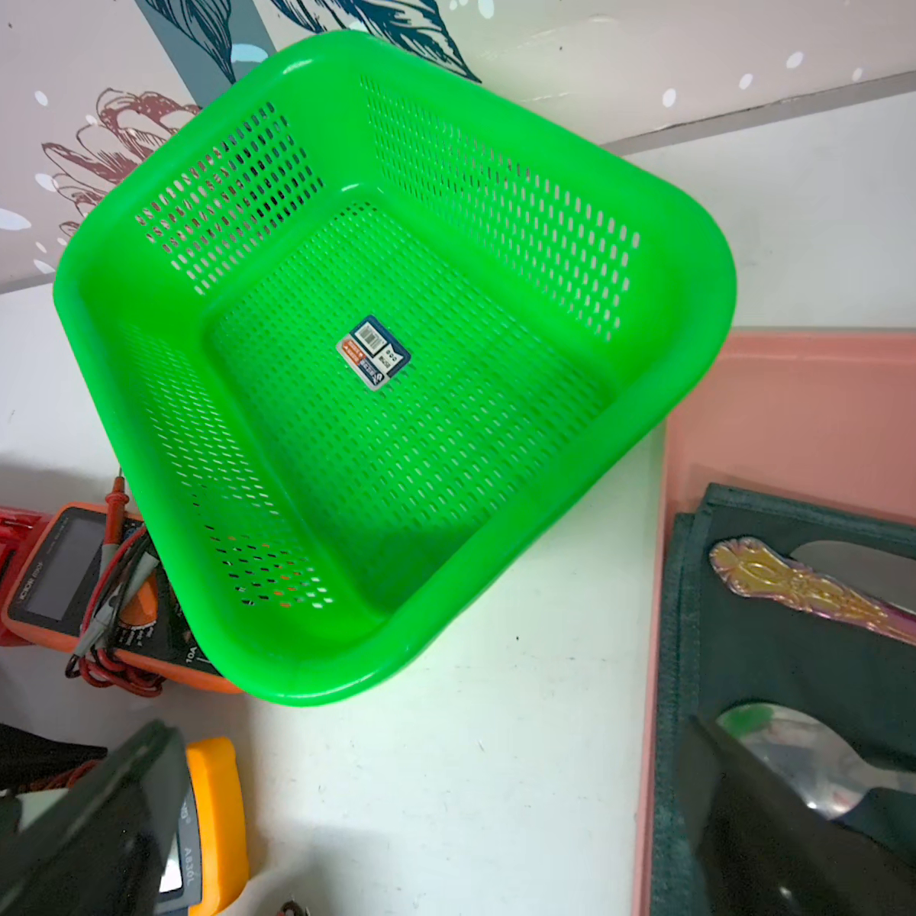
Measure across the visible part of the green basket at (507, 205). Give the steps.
Real size ≈ 33.2 cm
Opposite edges: (101, 580), (567, 131)
Apparent size = √((567 − 101)² + (580 − 131)²) = 647 px
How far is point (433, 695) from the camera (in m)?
0.26
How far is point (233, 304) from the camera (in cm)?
42.6
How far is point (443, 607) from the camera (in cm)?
18.4
